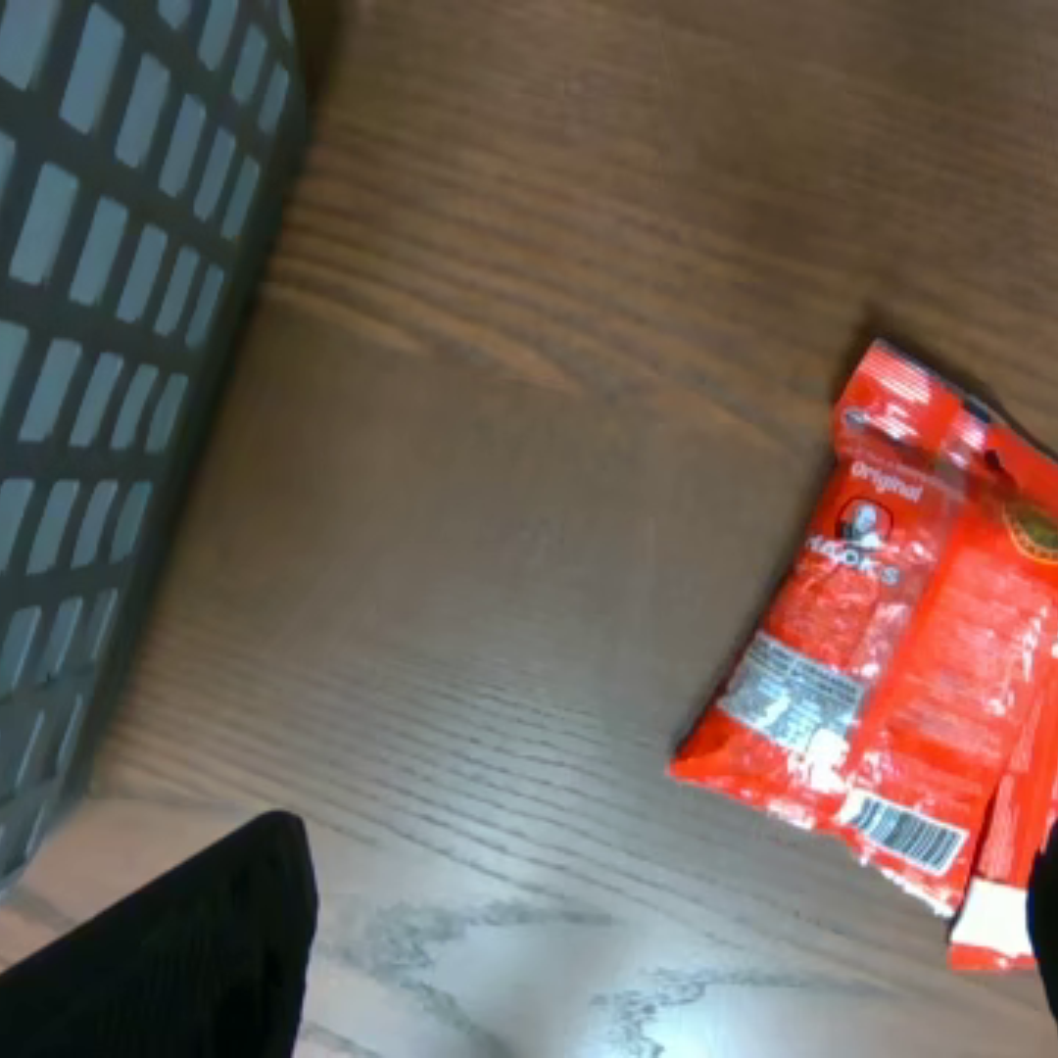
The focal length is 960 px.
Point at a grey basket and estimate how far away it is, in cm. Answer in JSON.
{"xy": [7, 163], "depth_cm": 19.2}
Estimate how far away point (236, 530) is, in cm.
35.2
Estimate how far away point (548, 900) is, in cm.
35.0
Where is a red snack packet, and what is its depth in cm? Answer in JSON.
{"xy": [883, 689], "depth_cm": 31.3}
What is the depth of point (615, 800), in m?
0.350
